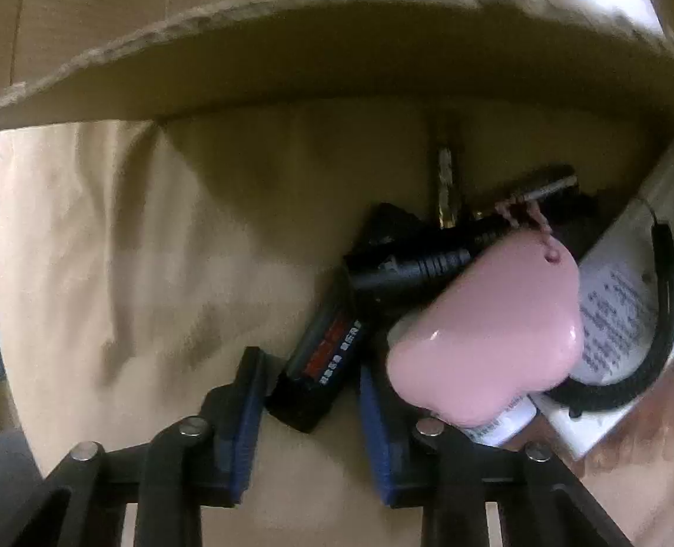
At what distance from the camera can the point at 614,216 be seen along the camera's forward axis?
95mm

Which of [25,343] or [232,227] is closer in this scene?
[232,227]

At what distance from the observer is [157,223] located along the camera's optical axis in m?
0.130

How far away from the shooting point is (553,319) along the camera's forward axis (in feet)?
0.236

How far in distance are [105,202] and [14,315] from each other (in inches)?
4.51

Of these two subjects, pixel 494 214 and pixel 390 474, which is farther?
pixel 494 214

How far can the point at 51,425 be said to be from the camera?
0.488 feet

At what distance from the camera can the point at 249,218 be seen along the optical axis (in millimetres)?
122

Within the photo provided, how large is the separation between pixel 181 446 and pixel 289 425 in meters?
0.051

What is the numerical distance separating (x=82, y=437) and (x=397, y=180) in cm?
19.4

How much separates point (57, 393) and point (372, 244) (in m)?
0.182

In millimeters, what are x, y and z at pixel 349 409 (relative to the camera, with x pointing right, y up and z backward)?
(5, -45, -114)

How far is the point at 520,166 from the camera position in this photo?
104mm

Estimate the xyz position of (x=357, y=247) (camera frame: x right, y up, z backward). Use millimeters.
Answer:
(6, 8, -112)

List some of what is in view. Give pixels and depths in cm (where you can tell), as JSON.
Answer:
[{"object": "glossy pink heart-shaped keychain", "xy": [491, 337], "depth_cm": 7.5}, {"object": "white printed booklet", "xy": [627, 307]}, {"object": "black cable plug", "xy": [409, 266]}]

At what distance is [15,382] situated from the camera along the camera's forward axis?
0.517 feet

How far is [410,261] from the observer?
98mm

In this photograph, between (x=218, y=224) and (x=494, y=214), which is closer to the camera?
(x=494, y=214)
